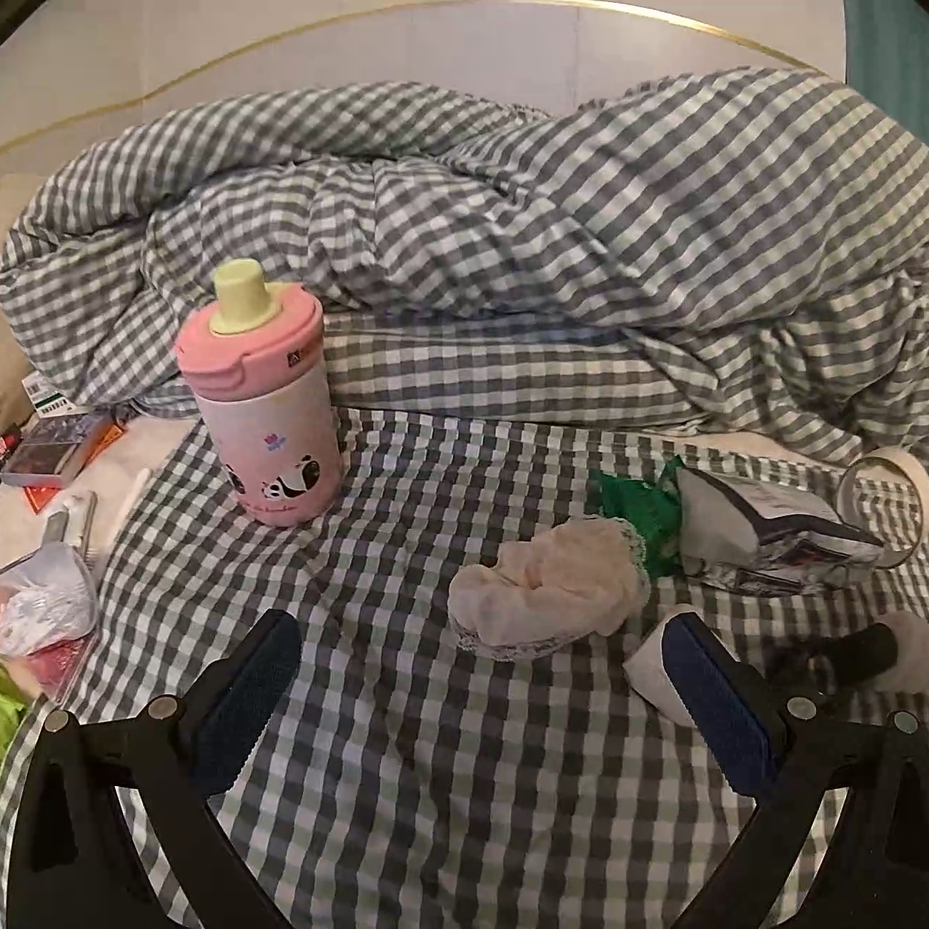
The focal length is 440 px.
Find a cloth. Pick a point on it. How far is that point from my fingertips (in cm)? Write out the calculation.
Where the fingertips would meet: at (479, 604), depth ≈ 13.1 cm
Cloth: at (562, 585), depth ≈ 18.7 cm
Ahead = object depth - fingertip depth = 18.7 - 13.1 = 5.6 cm
Right of the fingertips ≈ 3.6 cm
Down from the fingertips ≈ 0.7 cm
Distance = sqrt(ahead^2 + right^2 + down^2) = sqrt(5.6^2 + 3.6^2 + 0.7^2) = 6.7 cm
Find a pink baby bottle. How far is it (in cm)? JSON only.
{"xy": [249, 353], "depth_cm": 17.5}
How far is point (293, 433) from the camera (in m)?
0.223
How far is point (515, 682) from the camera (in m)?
0.191
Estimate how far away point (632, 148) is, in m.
0.185
